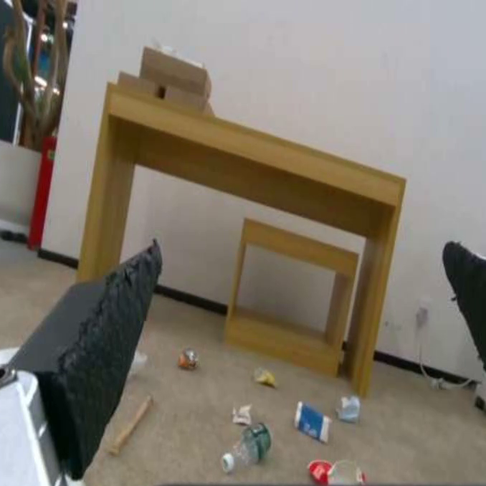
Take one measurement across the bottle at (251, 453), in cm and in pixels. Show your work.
True size: about 7.8 cm
Edge pixels: (238, 442), (260, 460)
Apparent size = sqrt((260 - 238)^2 + (460 - 442)^2) = 28 px
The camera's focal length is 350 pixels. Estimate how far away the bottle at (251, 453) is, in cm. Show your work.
Depth = focal length * true size / apparent size = 350 * 7.8 / 28 = 97.5 cm
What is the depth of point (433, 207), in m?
2.230
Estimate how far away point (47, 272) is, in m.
1.950
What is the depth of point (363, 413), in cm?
145.7
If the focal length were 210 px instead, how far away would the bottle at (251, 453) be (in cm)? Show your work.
Depth = focal length * true size / apparent size = 210 * 7.8 / 28 = 58.5 cm
